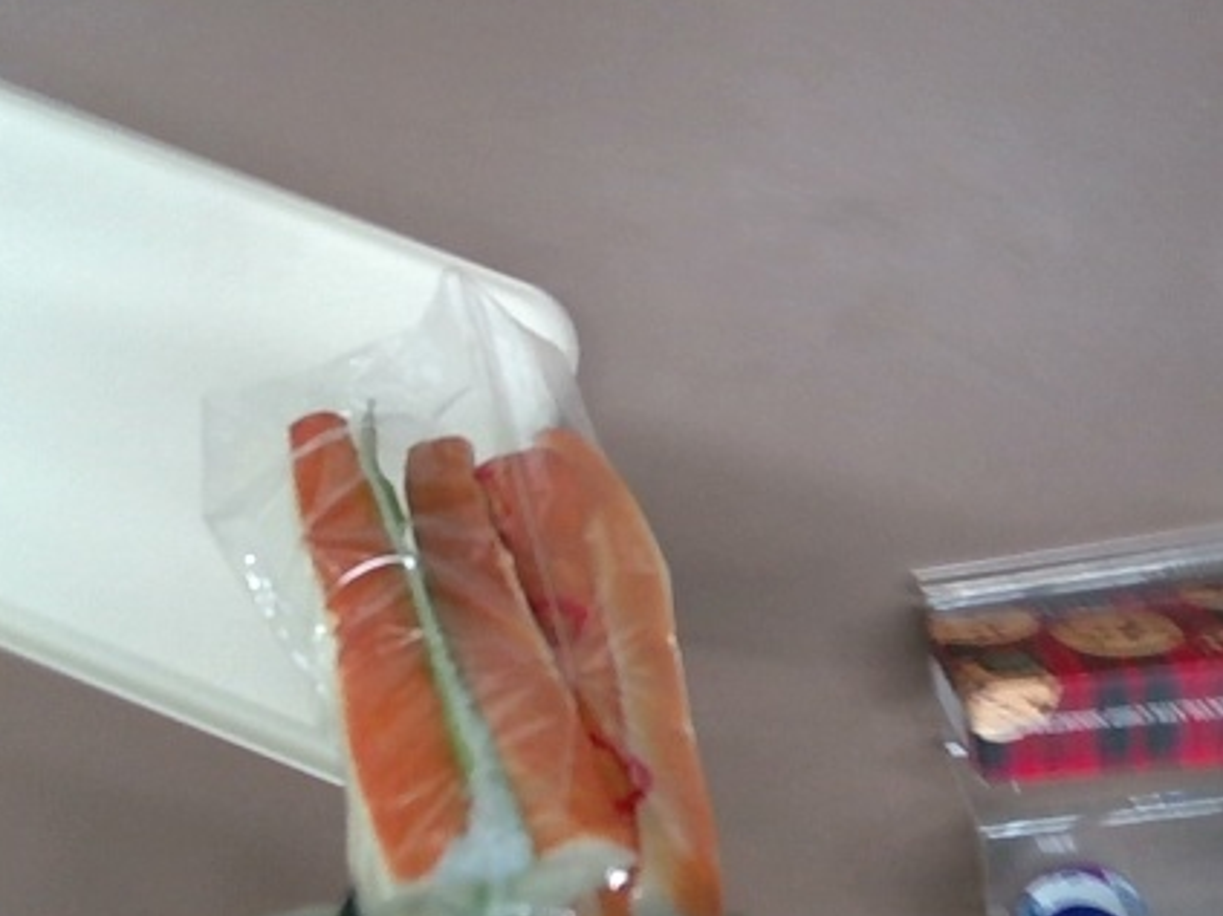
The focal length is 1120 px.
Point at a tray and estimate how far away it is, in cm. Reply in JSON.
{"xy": [33, 356], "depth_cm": 55.4}
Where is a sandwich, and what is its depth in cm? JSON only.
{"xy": [501, 657], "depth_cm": 13.5}
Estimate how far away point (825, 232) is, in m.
0.505
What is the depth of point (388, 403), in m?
0.193
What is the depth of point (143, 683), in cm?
57.3
